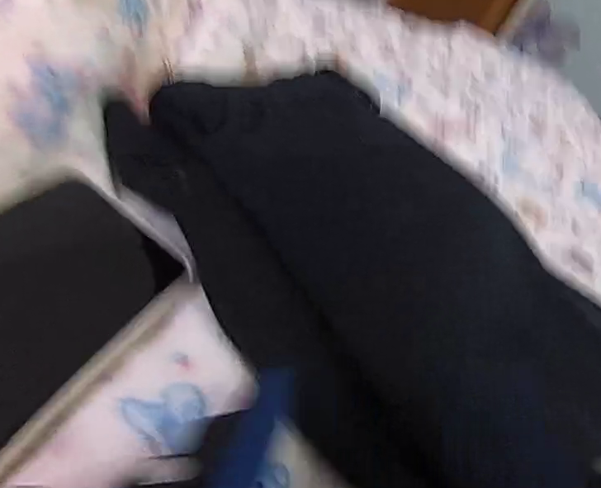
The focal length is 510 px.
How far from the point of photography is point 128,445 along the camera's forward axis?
116mm

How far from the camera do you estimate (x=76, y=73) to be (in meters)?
0.199

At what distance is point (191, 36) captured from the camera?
1.057 ft

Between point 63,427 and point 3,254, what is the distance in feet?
0.194

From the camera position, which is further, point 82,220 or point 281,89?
point 281,89

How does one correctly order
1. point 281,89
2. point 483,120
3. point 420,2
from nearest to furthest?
point 281,89 → point 483,120 → point 420,2

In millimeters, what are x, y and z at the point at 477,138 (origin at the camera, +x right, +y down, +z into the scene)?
(180, -111, 496)

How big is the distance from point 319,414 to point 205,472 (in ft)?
0.211

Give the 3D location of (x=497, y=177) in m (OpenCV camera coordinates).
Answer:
(0.180, -0.063, 0.443)

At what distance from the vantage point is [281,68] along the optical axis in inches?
14.50

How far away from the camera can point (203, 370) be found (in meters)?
0.146

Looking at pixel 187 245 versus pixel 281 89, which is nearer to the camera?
pixel 187 245

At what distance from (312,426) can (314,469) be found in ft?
0.041

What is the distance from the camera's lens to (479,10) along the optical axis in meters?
2.236

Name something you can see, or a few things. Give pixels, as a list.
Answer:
- pants (400, 303)

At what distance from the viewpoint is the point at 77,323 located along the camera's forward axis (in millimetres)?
136

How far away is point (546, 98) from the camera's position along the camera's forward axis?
0.828 meters
